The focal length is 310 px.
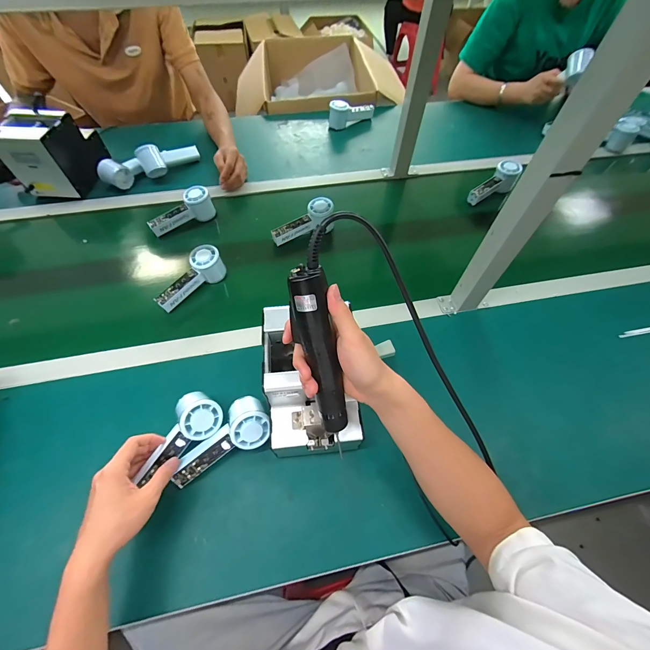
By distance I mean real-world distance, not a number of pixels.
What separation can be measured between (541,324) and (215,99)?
101.4 cm

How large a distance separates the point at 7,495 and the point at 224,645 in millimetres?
407

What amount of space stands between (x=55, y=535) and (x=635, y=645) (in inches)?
25.57

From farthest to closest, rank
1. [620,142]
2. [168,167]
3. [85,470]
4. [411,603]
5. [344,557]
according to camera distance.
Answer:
[620,142], [168,167], [85,470], [344,557], [411,603]

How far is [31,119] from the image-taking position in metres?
0.704

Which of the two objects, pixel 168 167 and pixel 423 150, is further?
pixel 423 150

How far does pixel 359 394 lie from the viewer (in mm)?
352

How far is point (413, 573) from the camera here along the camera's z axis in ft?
1.840

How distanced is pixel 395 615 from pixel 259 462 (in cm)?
25.3

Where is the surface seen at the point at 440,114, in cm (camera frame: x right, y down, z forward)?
(40.3, -73.2, 108.5)

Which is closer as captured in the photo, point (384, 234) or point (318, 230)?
point (318, 230)

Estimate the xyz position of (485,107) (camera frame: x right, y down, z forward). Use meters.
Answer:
(0.554, -0.750, 1.074)

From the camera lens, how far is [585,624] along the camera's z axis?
24.5 centimetres

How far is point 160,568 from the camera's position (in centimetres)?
39.9

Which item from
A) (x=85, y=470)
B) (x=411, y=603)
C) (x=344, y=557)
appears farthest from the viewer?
(x=85, y=470)

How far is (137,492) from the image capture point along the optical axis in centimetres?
37.5

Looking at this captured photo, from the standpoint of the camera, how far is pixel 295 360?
34.3 centimetres

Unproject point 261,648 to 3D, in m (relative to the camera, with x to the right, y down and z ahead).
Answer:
(-0.104, 0.529, 0.511)

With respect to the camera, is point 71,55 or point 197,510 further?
point 71,55

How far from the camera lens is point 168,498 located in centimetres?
42.9

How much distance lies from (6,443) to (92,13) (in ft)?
3.352

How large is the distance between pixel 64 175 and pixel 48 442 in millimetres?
593

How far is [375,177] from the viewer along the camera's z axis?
855 millimetres
